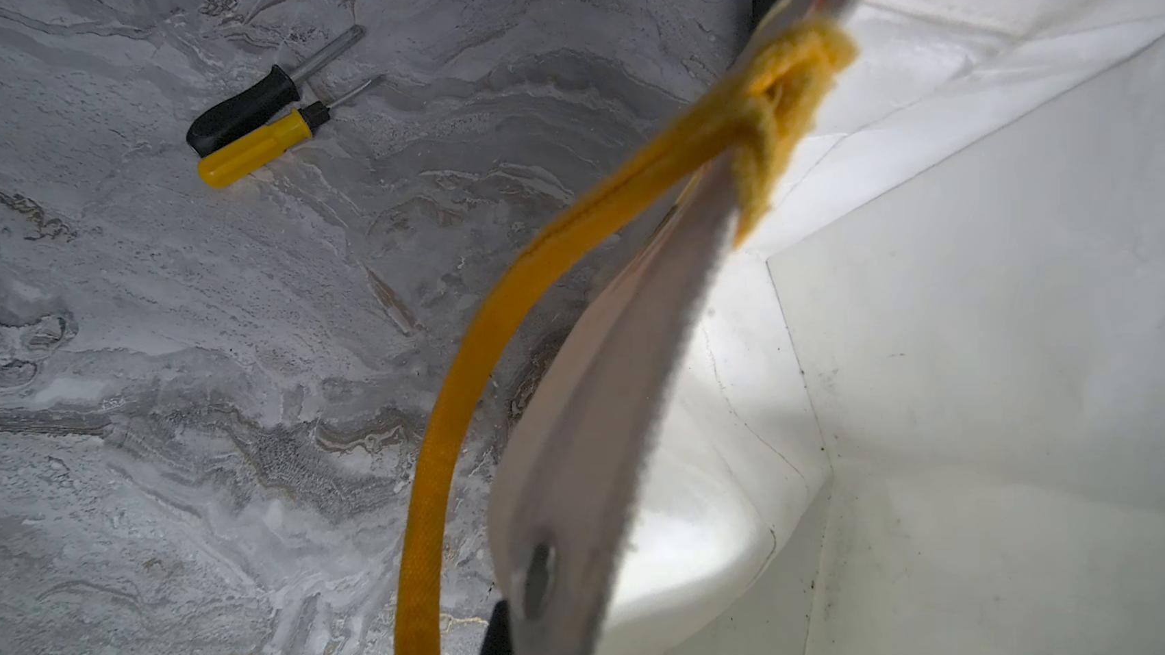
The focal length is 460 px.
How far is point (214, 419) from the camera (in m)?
0.28
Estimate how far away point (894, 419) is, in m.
0.26
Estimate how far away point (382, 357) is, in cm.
29.9
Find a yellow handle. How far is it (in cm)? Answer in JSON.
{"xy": [264, 144], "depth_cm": 30.1}
